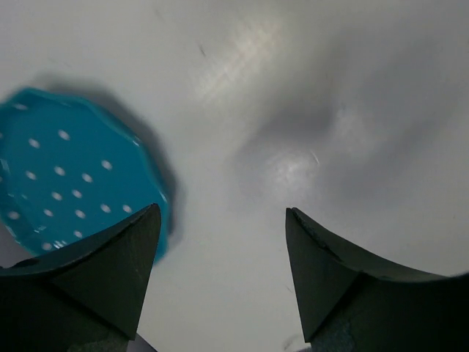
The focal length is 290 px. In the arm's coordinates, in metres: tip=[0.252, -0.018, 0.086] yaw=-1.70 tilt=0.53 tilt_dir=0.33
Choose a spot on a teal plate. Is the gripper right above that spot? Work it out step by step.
Teal plate: pixel (77, 171)
Where the gripper would land: (253, 160)
Gap right in the image ~ -0.159 m
Gap up in the image ~ -0.024 m
Image right, in the arm's axes = (cos(yaw), sin(yaw)) = (cos(-1.70), sin(-1.70)) = (-0.129, -0.992)
Image up, in the arm's axes = (-sin(yaw), cos(yaw)) = (0.992, -0.129)
Move = gap right * image right + gap up * image up = -0.159 * (-0.129, -0.992) + (-0.024) * (0.992, -0.129) = (-0.003, 0.161) m
New position = tip + move = (0.252, -0.018) + (-0.003, 0.161) = (0.249, 0.143) m
Length of the move = sqrt((-0.003)**2 + 0.161**2) = 0.161 m
Lined up (within 0.02 m)? 0.161 >= 0.02, so no
